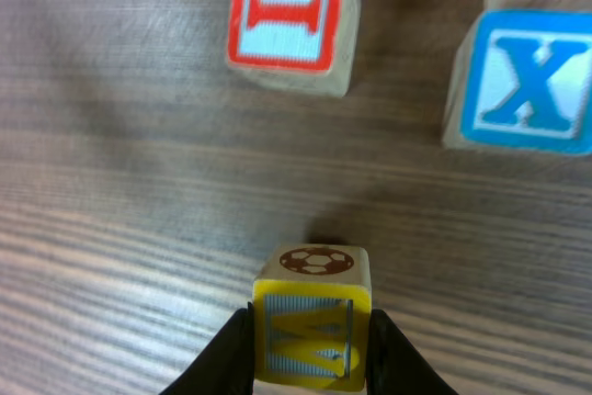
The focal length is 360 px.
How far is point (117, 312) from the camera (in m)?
0.149
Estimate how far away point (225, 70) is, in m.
0.127
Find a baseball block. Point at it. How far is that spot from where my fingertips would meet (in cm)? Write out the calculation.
Where the fingertips would meet: pixel (311, 327), depth ≈ 9.5 cm
Baseball block: pixel (311, 292), depth ≈ 8.7 cm
Ahead = object depth - fingertip depth = 8.7 - 9.5 = -0.8 cm
Right of the fingertips ≈ 0.0 cm
Down from the fingertips ≈ -1.2 cm
Straight-line distance = sqrt(ahead^2 + right^2 + down^2) = sqrt((-0.8)^2 + 0.0^2 + (-1.2)^2) = 1.4 cm
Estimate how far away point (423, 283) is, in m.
0.119
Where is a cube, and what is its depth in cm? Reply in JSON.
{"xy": [538, 59], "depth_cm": 7.8}
